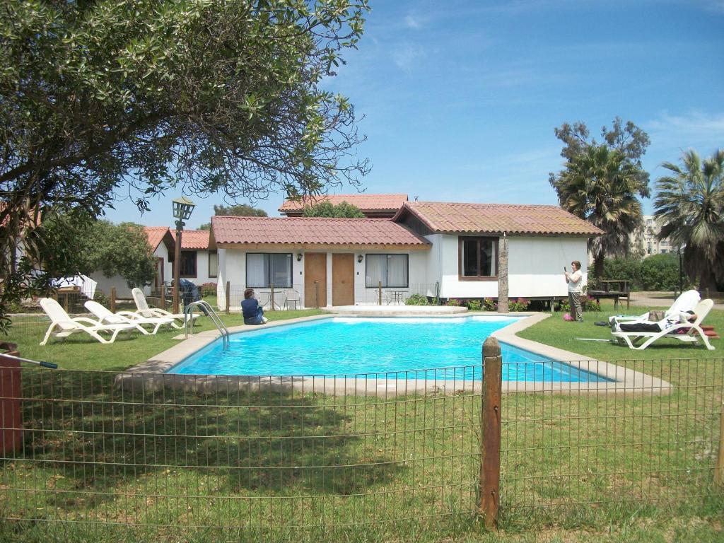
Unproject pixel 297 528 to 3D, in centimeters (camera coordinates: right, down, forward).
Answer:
(-42, 166, 376)

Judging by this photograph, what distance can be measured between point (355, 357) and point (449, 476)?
8.41 meters

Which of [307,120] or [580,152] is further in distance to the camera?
[580,152]

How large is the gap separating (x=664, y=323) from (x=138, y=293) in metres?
13.3

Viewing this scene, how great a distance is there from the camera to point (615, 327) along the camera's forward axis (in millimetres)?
11867

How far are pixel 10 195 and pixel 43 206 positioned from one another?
48 cm

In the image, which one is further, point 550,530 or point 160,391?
point 160,391

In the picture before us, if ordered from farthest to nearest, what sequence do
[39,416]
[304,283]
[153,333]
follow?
[304,283] → [153,333] → [39,416]

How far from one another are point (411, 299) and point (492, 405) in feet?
67.7

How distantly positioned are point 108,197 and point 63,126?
48.9 inches

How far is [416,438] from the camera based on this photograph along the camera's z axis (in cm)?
591

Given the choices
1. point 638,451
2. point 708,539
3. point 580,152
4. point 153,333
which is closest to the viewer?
point 708,539

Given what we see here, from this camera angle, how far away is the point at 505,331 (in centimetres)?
1431

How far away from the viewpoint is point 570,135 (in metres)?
52.1

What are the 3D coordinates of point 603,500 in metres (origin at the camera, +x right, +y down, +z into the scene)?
(1.68, 1.60, 4.06)

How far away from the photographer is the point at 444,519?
12.7ft

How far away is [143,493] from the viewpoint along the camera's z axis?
14.0 ft

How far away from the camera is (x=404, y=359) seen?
12.8 m

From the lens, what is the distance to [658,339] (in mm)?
12641

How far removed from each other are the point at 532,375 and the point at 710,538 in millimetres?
5822

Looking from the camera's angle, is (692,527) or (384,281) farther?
(384,281)

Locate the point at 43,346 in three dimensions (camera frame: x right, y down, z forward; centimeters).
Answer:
(-666, 158, 1219)

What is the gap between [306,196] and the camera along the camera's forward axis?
6.87m
